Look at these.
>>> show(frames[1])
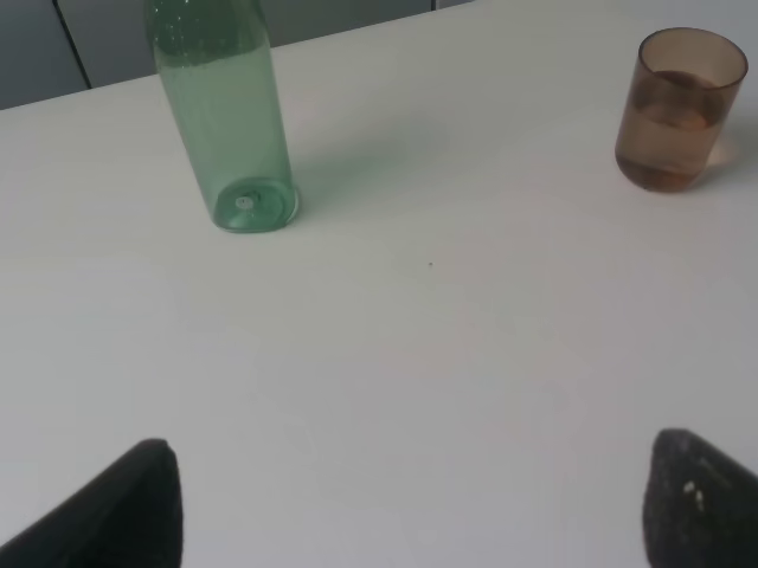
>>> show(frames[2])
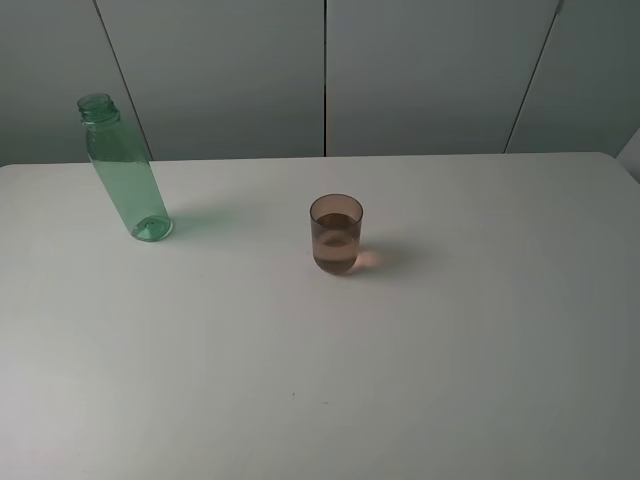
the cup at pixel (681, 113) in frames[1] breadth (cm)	6.3
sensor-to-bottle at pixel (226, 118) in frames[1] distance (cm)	43.9
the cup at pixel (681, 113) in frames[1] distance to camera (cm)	46.8
